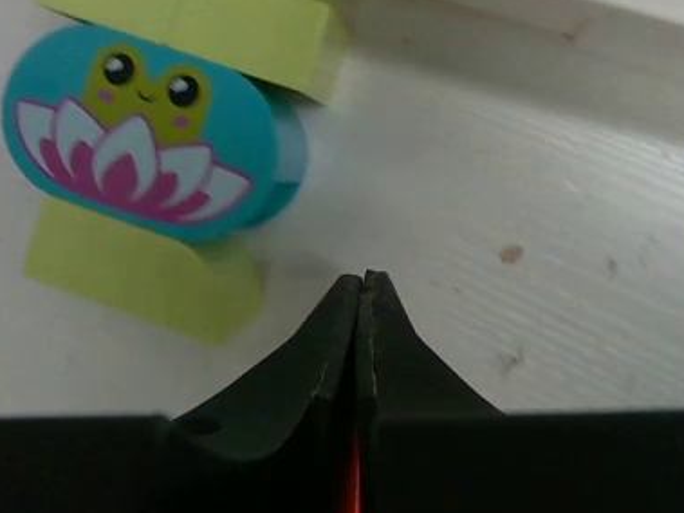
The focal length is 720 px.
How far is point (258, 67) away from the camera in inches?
5.80

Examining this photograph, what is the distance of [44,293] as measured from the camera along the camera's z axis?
194 millimetres

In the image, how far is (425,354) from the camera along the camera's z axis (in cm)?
10.0

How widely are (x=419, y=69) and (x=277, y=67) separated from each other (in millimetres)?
42

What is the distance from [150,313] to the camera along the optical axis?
157 millimetres

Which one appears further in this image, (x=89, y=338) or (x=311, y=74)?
(x=89, y=338)

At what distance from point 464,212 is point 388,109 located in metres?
0.032

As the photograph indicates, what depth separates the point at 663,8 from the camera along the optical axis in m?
0.105

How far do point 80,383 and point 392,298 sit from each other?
0.347ft

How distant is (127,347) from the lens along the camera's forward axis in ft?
0.630

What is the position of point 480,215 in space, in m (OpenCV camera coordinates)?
(0.034, -0.010, 0.175)

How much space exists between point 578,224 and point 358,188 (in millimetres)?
55

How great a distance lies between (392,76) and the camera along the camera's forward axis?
174 millimetres

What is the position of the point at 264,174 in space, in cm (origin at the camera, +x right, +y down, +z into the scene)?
(-1.6, -1.7, 15.0)

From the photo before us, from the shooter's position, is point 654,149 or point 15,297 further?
point 15,297

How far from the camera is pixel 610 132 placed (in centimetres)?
16.8

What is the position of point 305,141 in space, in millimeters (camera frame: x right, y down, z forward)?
(-9, -29, 179)

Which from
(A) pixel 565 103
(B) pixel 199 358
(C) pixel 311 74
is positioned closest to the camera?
(C) pixel 311 74

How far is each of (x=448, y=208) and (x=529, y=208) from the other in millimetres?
20

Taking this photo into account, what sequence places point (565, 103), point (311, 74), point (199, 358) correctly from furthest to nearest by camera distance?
1. point (199, 358)
2. point (565, 103)
3. point (311, 74)

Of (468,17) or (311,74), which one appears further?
(468,17)

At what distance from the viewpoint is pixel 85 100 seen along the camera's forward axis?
0.504 feet
